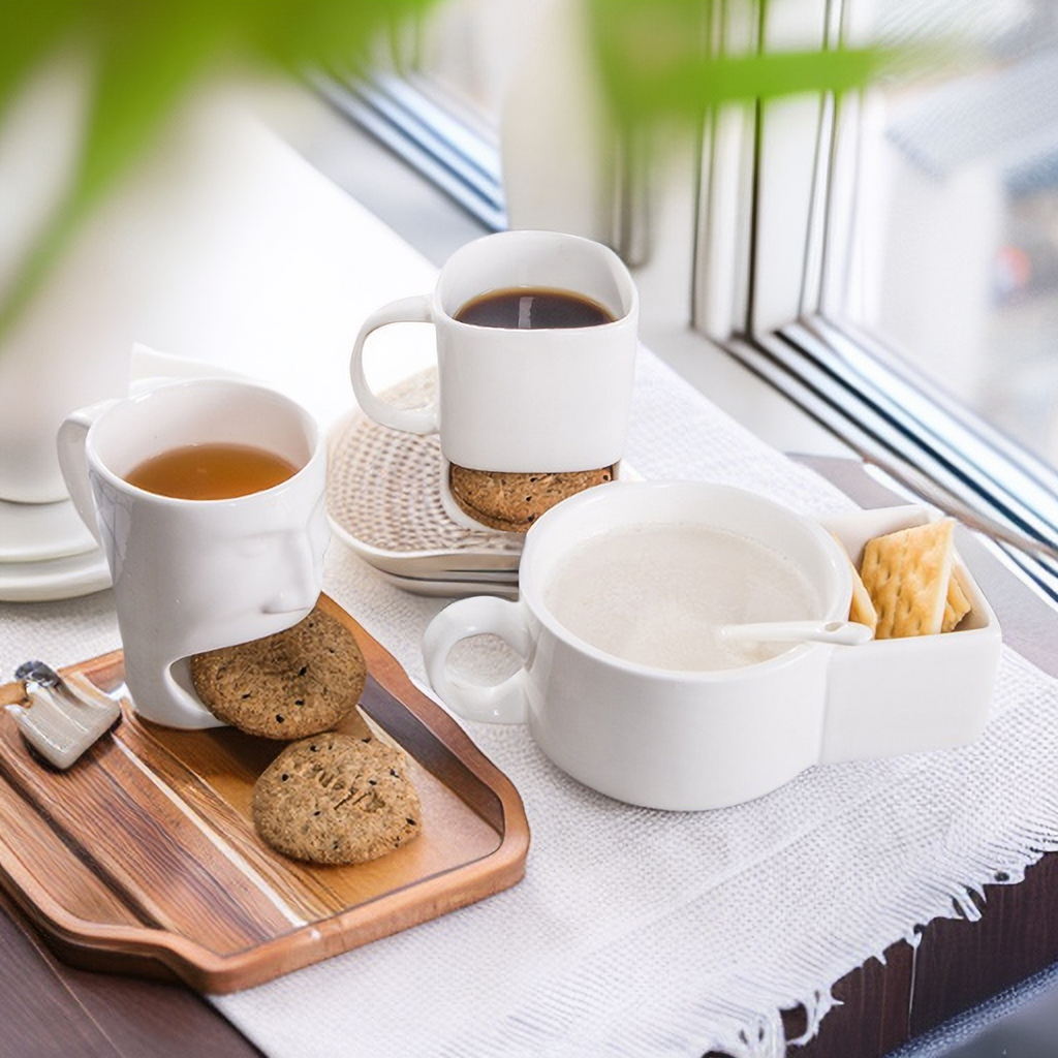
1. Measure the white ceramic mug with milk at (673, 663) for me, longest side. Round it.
20 centimetres
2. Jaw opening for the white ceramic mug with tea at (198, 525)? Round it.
9 centimetres
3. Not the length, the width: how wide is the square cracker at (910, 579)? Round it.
4 centimetres
